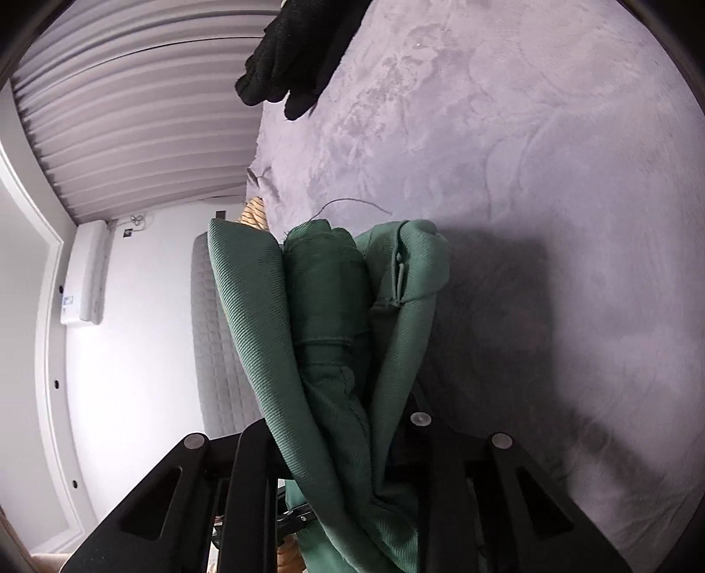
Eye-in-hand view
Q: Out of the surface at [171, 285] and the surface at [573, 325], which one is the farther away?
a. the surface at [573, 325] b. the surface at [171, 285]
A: b
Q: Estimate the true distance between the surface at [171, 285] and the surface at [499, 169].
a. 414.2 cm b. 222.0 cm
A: b
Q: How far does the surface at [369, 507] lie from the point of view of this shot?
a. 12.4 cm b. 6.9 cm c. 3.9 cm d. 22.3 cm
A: b
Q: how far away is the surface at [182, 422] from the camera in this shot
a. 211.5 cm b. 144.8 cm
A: b
